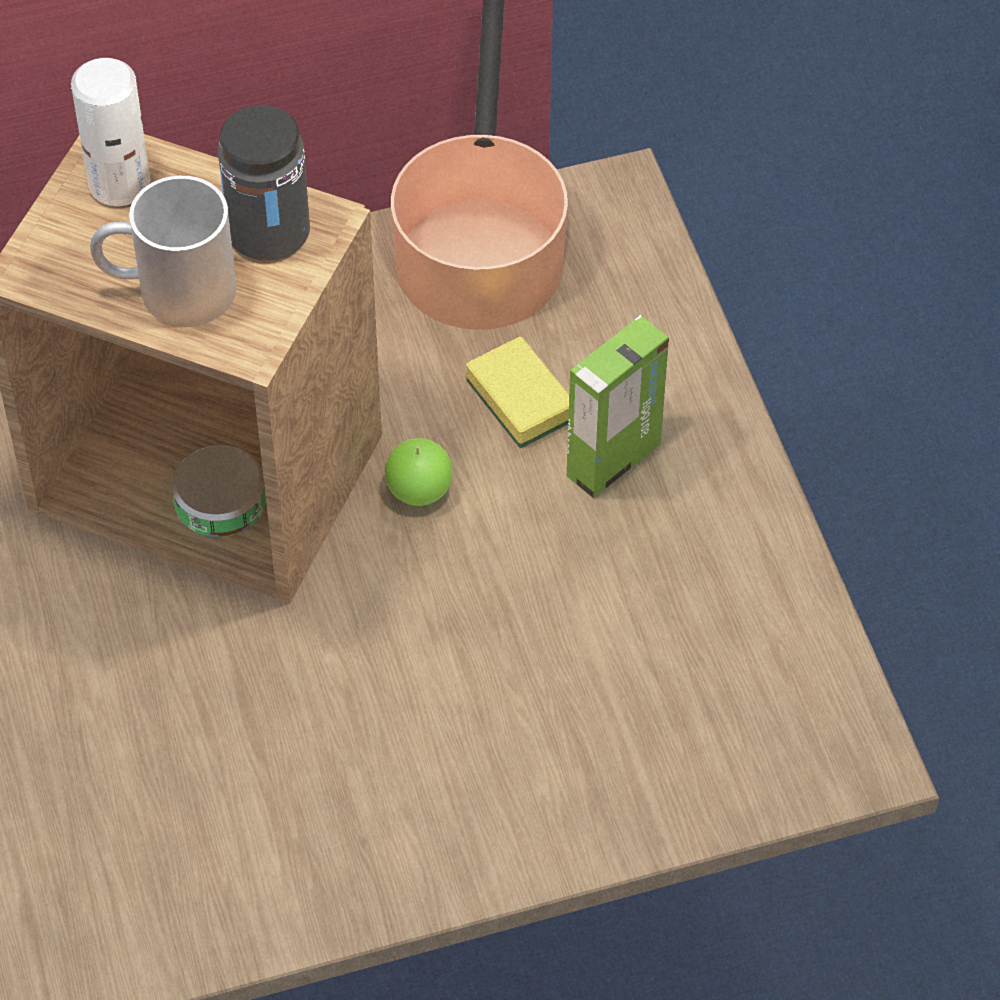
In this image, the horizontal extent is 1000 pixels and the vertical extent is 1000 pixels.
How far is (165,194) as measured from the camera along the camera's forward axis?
2.409 m

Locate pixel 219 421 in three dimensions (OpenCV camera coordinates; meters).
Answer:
(-0.265, -0.074, 2.768)

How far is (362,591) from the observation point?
2.673 meters

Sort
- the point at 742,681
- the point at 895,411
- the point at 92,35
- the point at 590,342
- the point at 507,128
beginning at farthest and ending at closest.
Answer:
1. the point at 895,411
2. the point at 507,128
3. the point at 92,35
4. the point at 590,342
5. the point at 742,681

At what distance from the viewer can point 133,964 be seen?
8.067 ft

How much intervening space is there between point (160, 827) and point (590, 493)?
0.515 meters

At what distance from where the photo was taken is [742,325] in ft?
12.805

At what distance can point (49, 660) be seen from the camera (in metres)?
2.630

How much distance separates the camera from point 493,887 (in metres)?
2.501

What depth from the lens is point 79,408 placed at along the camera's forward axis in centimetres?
272.9

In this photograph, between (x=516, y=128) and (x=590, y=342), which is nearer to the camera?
(x=590, y=342)

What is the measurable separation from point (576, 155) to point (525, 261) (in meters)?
1.324

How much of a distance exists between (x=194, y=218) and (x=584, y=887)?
65.5cm

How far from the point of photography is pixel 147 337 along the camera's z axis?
2.428 metres

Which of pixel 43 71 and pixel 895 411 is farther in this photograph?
pixel 895 411

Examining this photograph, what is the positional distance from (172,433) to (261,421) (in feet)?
1.100

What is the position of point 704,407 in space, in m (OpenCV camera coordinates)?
(0.195, -0.088, 2.794)
